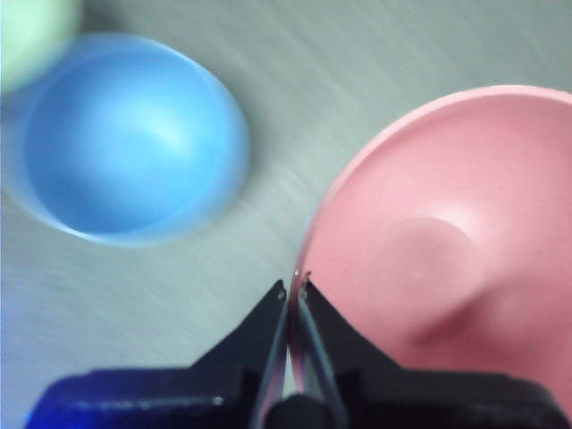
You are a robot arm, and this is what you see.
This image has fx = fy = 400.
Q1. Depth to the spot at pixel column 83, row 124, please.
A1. 30.3 cm from the camera.

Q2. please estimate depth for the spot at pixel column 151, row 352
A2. 32.7 cm, roughly.

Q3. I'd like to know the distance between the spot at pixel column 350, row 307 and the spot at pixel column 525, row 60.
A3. Around 47.2 cm.

